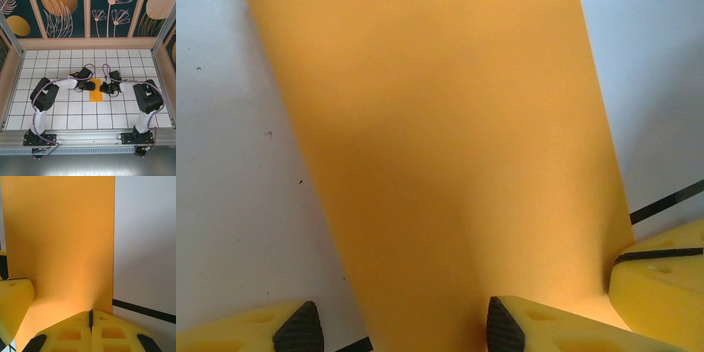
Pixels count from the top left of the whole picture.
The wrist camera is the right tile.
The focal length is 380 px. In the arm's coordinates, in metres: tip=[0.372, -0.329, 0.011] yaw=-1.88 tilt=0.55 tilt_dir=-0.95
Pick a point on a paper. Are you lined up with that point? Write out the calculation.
Paper: at (401, 350)
Spot straight below the gripper: (400, 312)
Error right in the picture ≈ 0.001 m
Error up in the picture ≈ -0.010 m
Picture right, in the arm's axes = (cos(yaw), sin(yaw)) = (cos(-1.88), sin(-1.88)) = (-0.304, -0.953)
Picture up, in the arm's axes = (-sin(yaw), cos(yaw)) = (0.953, -0.304)
Move = error right × picture right + error up × picture up = 0.001 × (-0.304, -0.953) + (-0.010) × (0.953, -0.304) = (-0.010, 0.002) m
Target = tip + move = (0.372, -0.329) + (-0.010, 0.002) = (0.362, -0.327) m
Length of the move = √((-0.010)² + 0.002²) = 0.010 m
Lined up (within 0.02 m)? 0.010 < 0.02, so yes
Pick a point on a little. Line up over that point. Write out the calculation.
Little: at (445, 153)
Spot straight below the gripper: (400, 312)
Error right in the picture ≈ 0.013 m
Error up in the picture ≈ 0.039 m
Picture right, in the arm's axes = (cos(yaw), sin(yaw)) = (cos(-1.88), sin(-1.88)) = (-0.304, -0.953)
Picture up, in the arm's axes = (-sin(yaw), cos(yaw)) = (0.953, -0.304)
Move = error right × picture right + error up × picture up = 0.013 × (-0.304, -0.953) + 0.039 × (0.953, -0.304) = (0.033, -0.024) m
Target = tip + move = (0.372, -0.329) + (0.033, -0.024) = (0.405, -0.353) m
Length of the move = √(0.033² + (-0.024)²) = 0.041 m
Lined up to begin with (within 0.02 m)? 0.041 ≥ 0.02, so no
